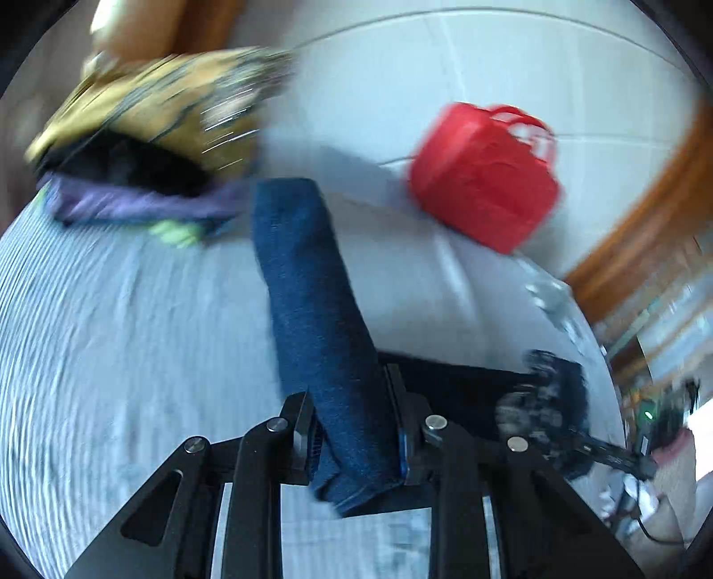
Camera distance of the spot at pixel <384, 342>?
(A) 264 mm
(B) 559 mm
(A)
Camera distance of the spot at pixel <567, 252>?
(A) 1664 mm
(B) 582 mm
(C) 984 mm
(C)
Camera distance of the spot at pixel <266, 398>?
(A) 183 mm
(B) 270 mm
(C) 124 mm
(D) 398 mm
(A)
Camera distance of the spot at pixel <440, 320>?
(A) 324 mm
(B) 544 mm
(A)
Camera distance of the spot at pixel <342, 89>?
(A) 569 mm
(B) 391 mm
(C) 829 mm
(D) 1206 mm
(A)
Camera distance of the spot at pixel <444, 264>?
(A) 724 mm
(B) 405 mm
(B)
